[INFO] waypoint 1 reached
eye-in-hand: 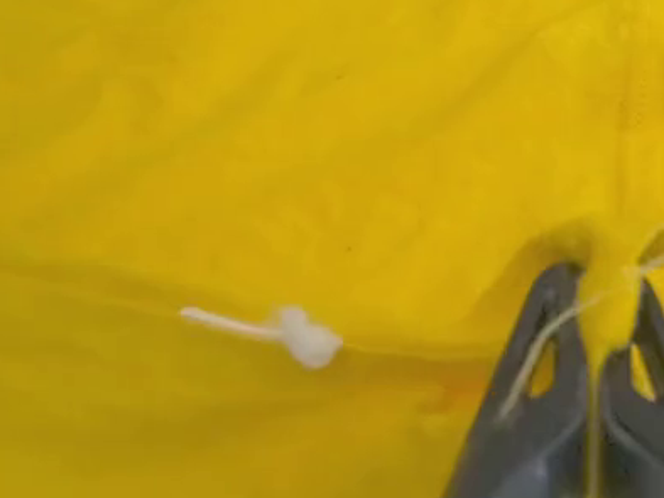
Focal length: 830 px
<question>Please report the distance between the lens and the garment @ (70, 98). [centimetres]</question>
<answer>24.7 cm</answer>
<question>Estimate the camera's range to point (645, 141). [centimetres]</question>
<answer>20.3 cm</answer>
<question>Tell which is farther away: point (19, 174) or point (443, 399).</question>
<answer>point (19, 174)</answer>
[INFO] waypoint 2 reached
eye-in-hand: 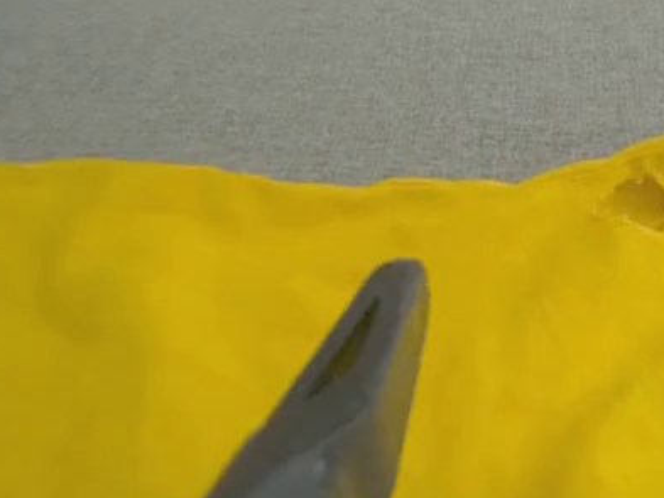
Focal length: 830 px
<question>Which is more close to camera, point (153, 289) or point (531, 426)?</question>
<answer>point (531, 426)</answer>
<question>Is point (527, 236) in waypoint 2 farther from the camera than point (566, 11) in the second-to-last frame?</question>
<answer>no</answer>
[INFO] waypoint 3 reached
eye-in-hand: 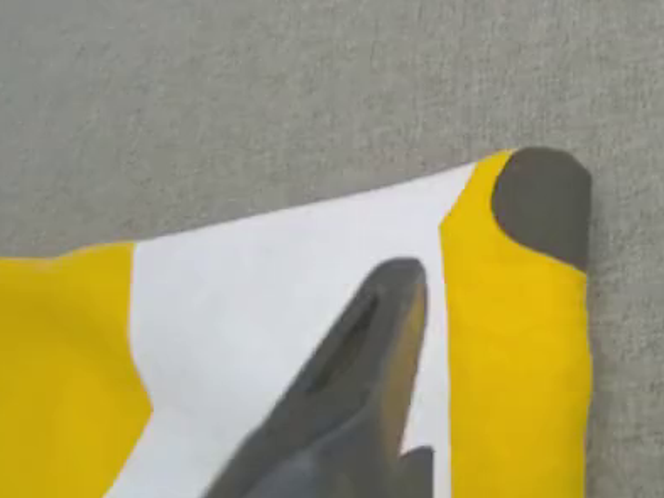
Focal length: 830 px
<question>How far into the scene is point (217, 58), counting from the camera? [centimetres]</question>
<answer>28.7 cm</answer>
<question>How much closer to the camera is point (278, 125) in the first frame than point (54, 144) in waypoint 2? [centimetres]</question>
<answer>4.3 cm</answer>
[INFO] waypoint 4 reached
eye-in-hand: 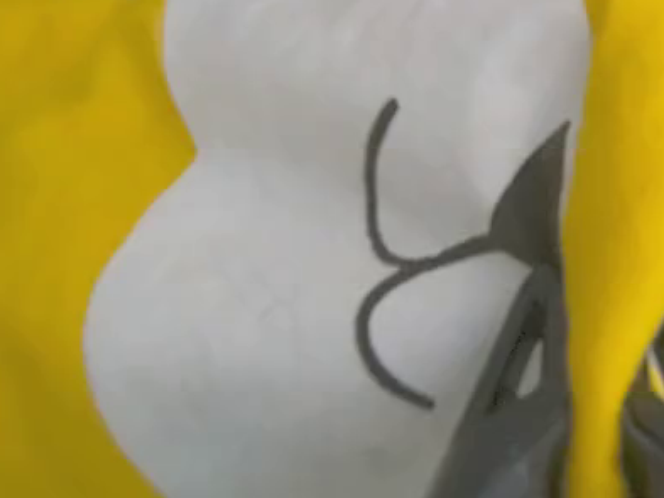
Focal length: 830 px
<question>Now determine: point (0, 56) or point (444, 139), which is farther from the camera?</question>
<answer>point (0, 56)</answer>
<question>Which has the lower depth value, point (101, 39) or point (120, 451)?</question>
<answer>point (120, 451)</answer>
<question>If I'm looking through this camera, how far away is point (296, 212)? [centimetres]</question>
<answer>14.8 cm</answer>
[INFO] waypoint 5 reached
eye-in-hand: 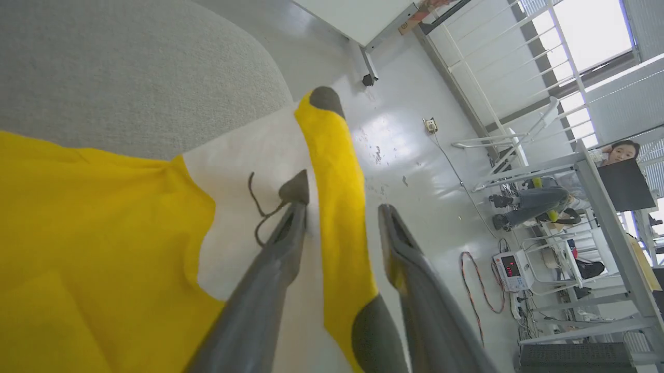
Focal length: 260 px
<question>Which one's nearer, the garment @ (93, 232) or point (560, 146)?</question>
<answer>the garment @ (93, 232)</answer>
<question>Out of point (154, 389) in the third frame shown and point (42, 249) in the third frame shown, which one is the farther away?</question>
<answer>point (42, 249) in the third frame shown</answer>
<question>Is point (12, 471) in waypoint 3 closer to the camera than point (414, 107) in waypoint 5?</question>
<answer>yes</answer>
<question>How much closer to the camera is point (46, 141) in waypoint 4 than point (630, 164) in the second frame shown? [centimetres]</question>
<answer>3.5 cm</answer>
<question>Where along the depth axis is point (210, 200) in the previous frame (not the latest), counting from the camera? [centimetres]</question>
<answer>16.0 cm</answer>
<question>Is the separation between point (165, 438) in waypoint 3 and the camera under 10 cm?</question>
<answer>no</answer>
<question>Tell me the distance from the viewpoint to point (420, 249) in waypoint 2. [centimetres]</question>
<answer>20.6 cm</answer>
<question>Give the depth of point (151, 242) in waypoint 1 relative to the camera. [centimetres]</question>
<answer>21.2 cm</answer>
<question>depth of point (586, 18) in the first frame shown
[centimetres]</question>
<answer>23.5 cm</answer>
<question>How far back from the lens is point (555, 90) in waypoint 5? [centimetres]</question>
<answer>257.6 cm</answer>
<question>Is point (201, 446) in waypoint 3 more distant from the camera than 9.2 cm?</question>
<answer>yes</answer>
